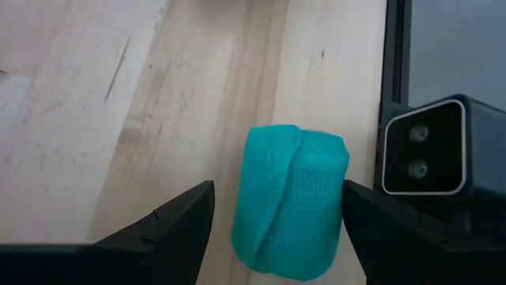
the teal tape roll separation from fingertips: 0.7 in.
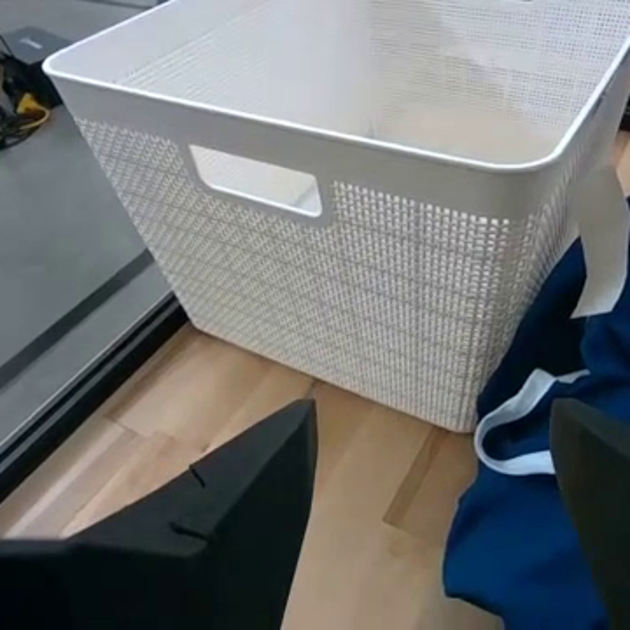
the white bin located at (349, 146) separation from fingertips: 6.5 in.
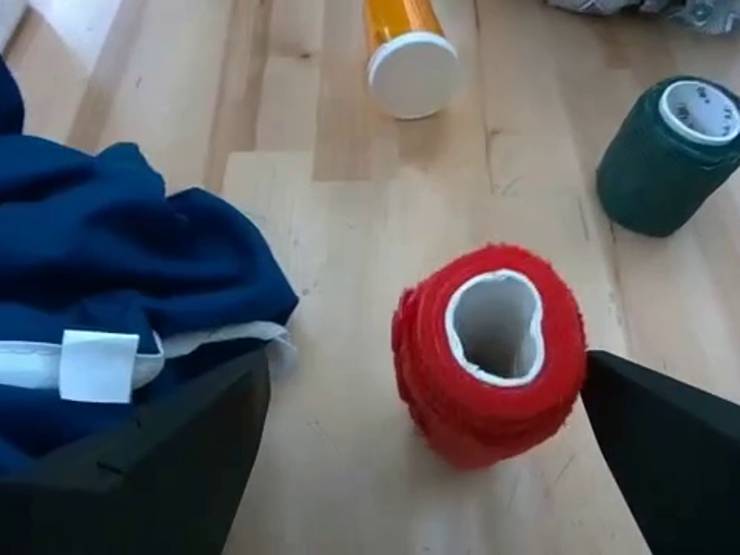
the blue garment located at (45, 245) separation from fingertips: 4.0 in.
